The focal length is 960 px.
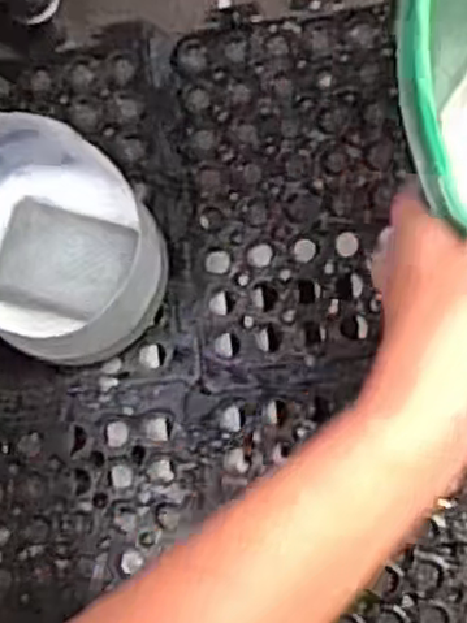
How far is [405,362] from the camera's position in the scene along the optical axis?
0.36 m

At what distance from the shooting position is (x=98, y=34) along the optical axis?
2.721ft

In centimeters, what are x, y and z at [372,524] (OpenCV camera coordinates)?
(5.2, 7.9, 34.9)

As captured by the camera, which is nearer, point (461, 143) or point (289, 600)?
point (289, 600)

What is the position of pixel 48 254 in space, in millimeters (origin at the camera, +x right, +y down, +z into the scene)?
(-127, -38, 684)

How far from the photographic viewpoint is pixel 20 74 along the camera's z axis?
810 millimetres

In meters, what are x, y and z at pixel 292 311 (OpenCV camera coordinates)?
(0.046, 0.001, 0.754)

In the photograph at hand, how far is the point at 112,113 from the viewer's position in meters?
0.80

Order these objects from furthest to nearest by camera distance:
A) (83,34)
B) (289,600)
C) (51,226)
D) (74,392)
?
(83,34) → (74,392) → (51,226) → (289,600)

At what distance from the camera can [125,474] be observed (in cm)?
74.0

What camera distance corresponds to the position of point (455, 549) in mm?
691

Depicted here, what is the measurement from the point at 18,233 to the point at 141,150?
0.13 meters

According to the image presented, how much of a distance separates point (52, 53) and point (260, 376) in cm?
31.3

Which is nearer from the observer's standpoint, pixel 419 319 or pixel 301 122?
pixel 419 319

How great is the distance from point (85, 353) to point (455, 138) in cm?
31.4

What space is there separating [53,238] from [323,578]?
39.7 centimetres

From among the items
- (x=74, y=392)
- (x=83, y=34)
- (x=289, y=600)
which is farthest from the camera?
(x=83, y=34)

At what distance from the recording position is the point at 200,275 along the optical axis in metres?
0.76

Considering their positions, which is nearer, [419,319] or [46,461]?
[419,319]

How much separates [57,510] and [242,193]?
0.29 m

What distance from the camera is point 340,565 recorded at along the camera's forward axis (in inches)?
13.73

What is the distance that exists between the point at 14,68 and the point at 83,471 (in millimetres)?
330

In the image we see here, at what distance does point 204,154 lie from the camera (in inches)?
30.72
